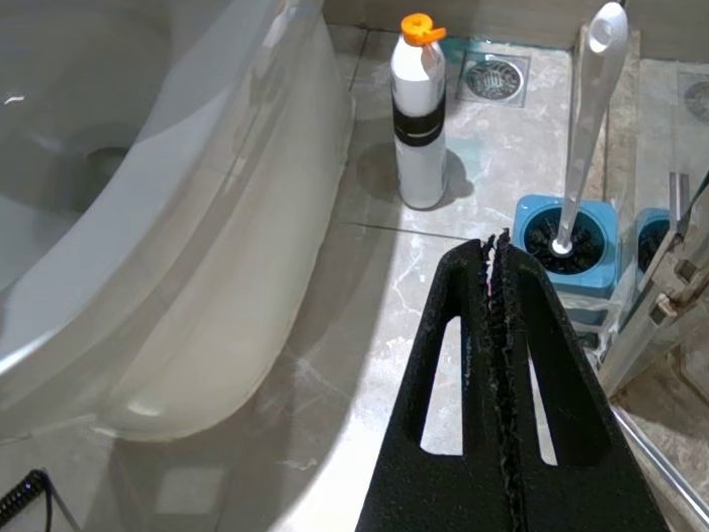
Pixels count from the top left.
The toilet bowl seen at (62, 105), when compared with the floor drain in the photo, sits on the left.
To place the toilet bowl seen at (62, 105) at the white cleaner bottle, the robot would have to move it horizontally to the right in the image.
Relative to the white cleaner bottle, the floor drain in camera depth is farther.
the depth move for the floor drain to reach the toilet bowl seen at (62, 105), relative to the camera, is closer
